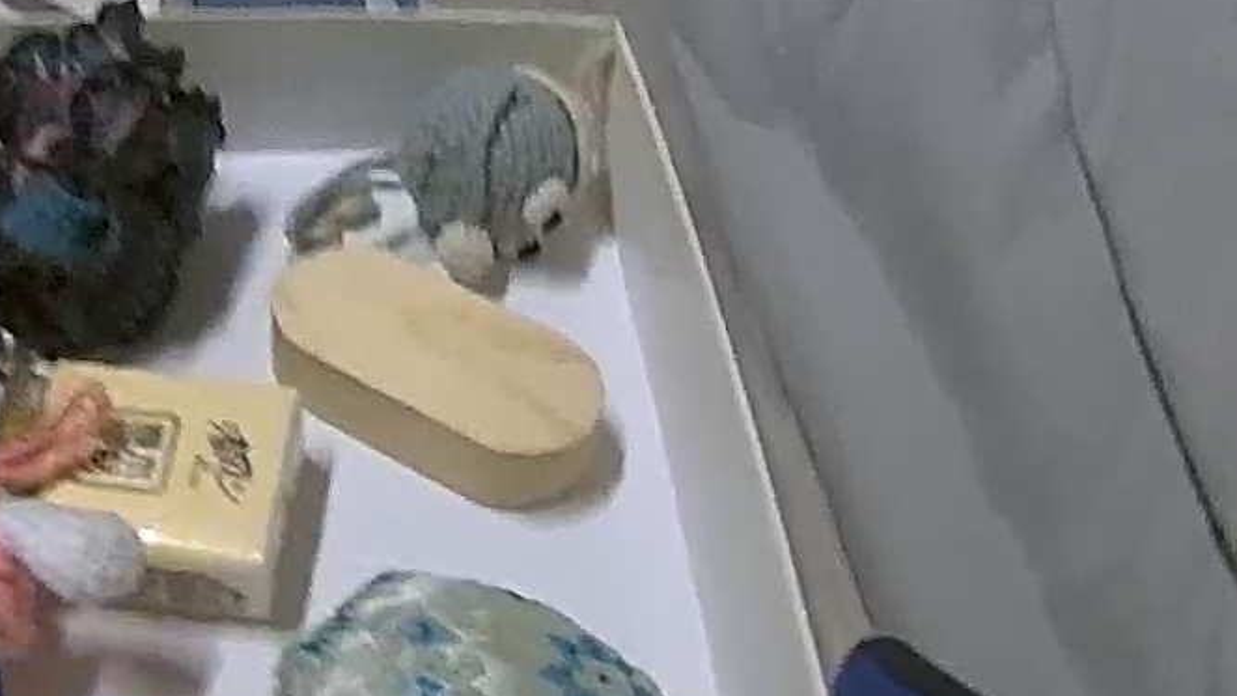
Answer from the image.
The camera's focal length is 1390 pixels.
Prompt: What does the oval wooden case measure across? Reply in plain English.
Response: Just about 4.7 cm.

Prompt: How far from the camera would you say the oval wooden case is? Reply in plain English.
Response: That's 33.8 cm.

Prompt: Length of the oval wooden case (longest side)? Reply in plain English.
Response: My estimate is 9.1 cm.

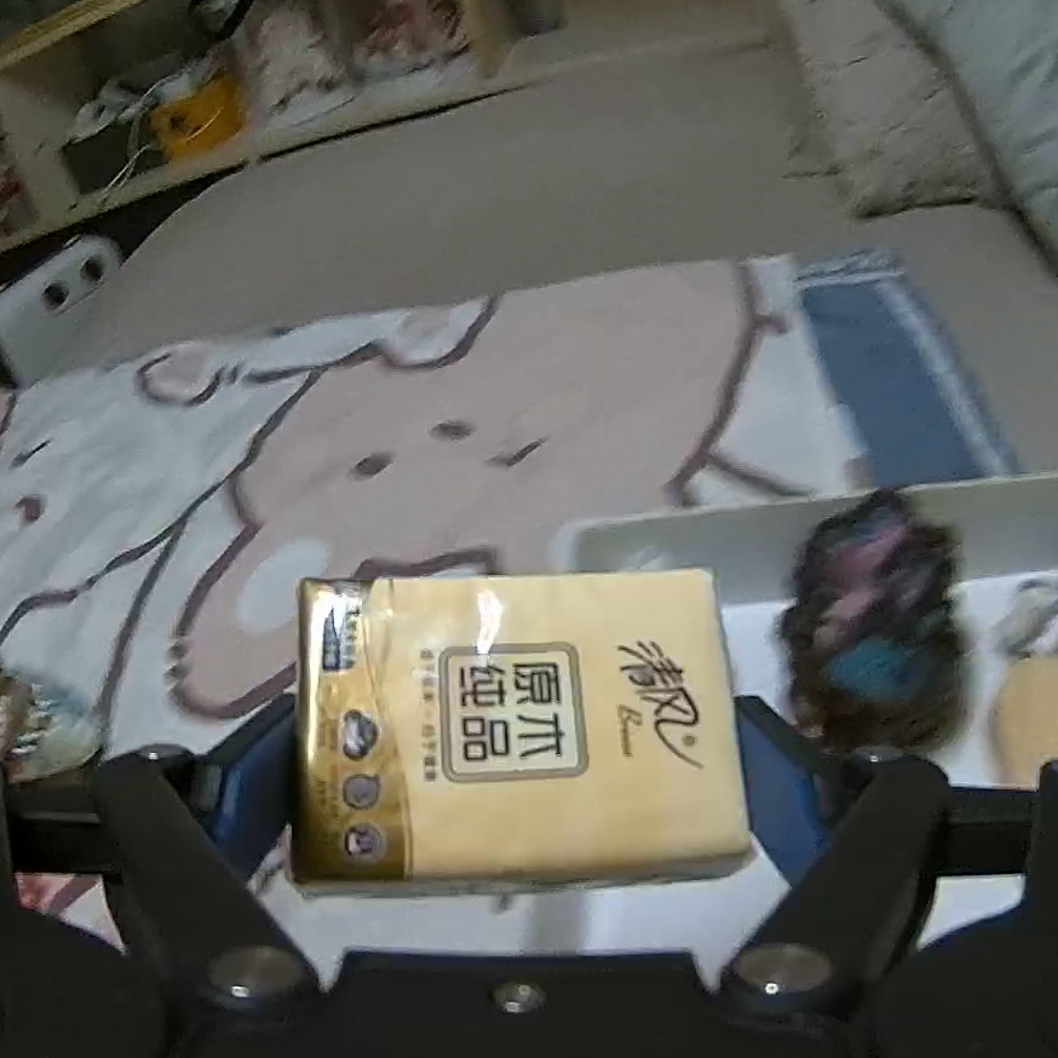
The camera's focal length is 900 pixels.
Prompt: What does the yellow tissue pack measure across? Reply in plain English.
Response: Just about 6.2 cm.

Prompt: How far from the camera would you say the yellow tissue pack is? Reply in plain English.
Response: That's 12.3 cm.

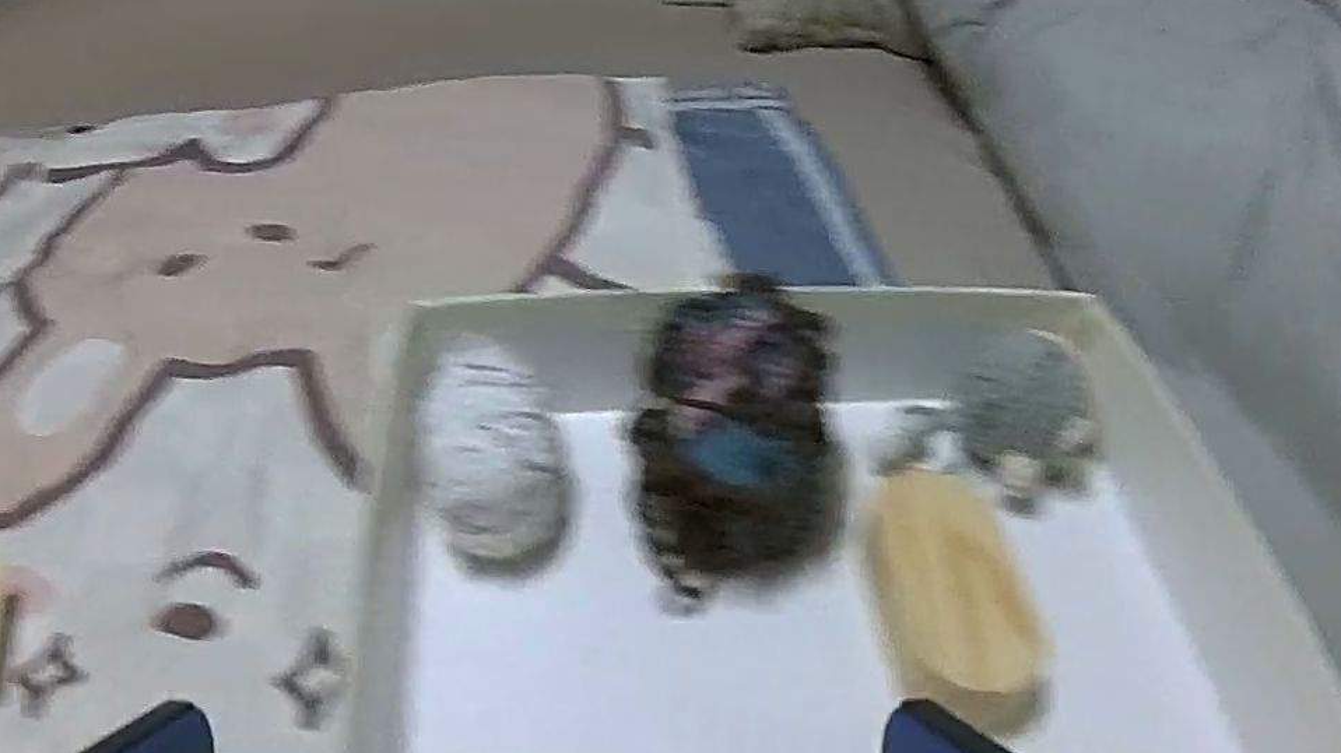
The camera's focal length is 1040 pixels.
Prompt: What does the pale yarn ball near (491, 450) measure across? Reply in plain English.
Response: Just about 4.6 cm.

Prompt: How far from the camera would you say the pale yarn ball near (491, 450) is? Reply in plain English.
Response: That's 32.5 cm.

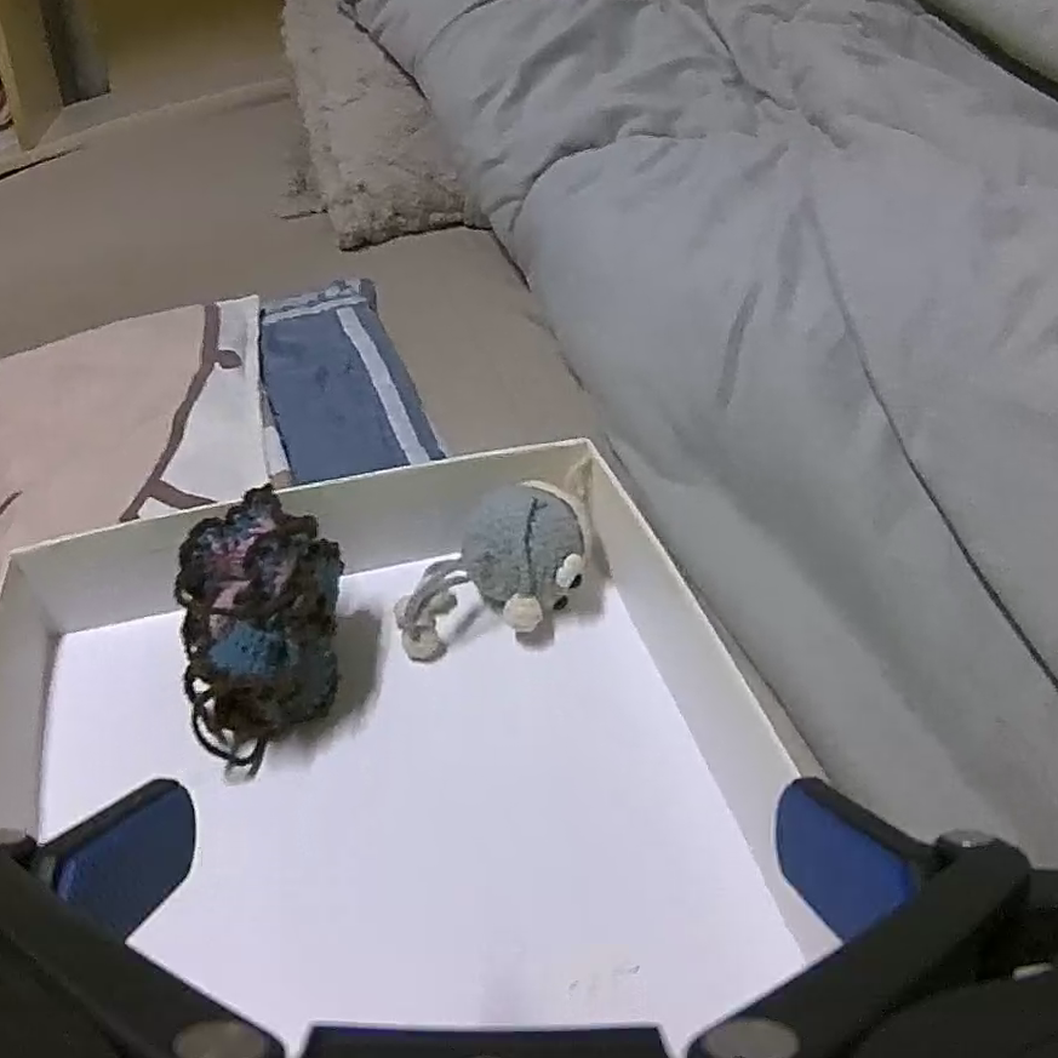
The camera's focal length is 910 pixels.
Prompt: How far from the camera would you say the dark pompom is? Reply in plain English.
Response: That's 32.8 cm.

